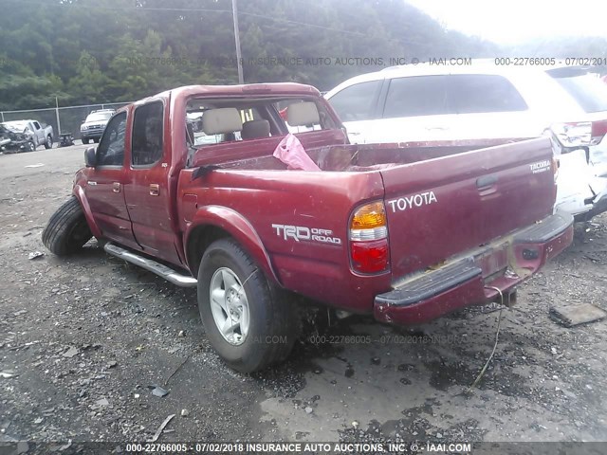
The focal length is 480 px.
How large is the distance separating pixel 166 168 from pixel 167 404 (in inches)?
62.4

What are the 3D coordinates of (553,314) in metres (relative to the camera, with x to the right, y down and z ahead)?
(1.85, 0.64, 3.56)

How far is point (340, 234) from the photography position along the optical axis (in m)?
2.21

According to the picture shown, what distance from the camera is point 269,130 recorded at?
4133 mm

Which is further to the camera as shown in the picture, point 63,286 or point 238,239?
point 63,286

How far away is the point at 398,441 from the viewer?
7.72 feet

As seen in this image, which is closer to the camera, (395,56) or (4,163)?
(4,163)

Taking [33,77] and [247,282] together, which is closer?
[247,282]

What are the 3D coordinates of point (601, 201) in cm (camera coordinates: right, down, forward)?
(270, -24, 435)

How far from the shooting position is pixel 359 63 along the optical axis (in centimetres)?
5272

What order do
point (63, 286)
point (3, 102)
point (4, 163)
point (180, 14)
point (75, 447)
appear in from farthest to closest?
1. point (180, 14)
2. point (3, 102)
3. point (4, 163)
4. point (63, 286)
5. point (75, 447)

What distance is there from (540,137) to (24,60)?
1726 inches

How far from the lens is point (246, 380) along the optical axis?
9.66ft

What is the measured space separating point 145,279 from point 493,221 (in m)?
3.37

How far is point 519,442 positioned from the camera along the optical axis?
2295 mm

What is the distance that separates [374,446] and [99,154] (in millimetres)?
3670

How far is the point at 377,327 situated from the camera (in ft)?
11.5

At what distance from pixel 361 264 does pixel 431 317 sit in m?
0.41

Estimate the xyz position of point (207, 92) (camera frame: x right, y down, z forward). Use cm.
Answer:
(-71, -100, 356)

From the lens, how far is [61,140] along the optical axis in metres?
25.9

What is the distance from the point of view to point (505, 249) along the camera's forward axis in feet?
8.98

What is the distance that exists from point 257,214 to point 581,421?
1967mm

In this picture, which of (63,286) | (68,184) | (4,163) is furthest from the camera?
(4,163)
